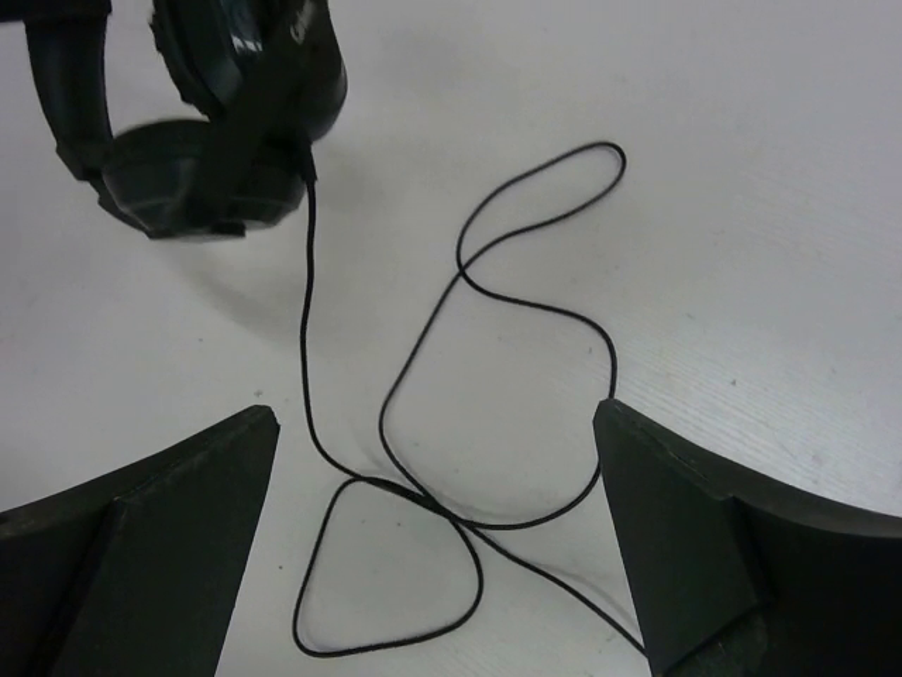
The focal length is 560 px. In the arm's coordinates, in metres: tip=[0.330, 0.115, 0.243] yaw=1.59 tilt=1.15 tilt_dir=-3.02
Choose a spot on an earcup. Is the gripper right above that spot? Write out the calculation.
Earcup: at (151, 161)
Going straight down, the gripper lands at: (529, 460)
Gap right in the picture ≈ -0.124 m
Gap up in the picture ≈ 0.110 m
Picture right, in the arm's axes = (cos(yaw), sin(yaw)) = (cos(1.59), sin(1.59)) = (-0.019, 1.000)
Picture up, in the arm's axes = (-sin(yaw), cos(yaw)) = (-1.000, -0.019)
Move = gap right × picture right + gap up × picture up = -0.124 × (-0.019, 1.000) + 0.110 × (-1.000, -0.019) = (-0.108, -0.126) m
New position = tip + move = (0.330, 0.115) + (-0.108, -0.126) = (0.222, -0.011) m
Distance to move = √((-0.108)² + (-0.126)²) = 0.166 m
Lined up (within 0.02 m)? 0.166 ≥ 0.02, so no
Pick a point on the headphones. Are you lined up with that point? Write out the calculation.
Headphones: at (258, 64)
Going straight down, the gripper lands at: (529, 460)
Gap right in the picture ≈ -0.072 m
Gap up in the picture ≈ 0.139 m
Picture right, in the arm's axes = (cos(yaw), sin(yaw)) = (cos(1.59), sin(1.59)) = (-0.019, 1.000)
Picture up, in the arm's axes = (-sin(yaw), cos(yaw)) = (-1.000, -0.019)
Move = gap right × picture right + gap up × picture up = -0.072 × (-0.019, 1.000) + 0.139 × (-1.000, -0.019) = (-0.138, -0.075) m
New position = tip + move = (0.330, 0.115) + (-0.138, -0.075) = (0.192, 0.040) m
Distance to move = √((-0.138)² + (-0.075)²) = 0.157 m
Lined up (within 0.02 m)? 0.157 ≥ 0.02, so no
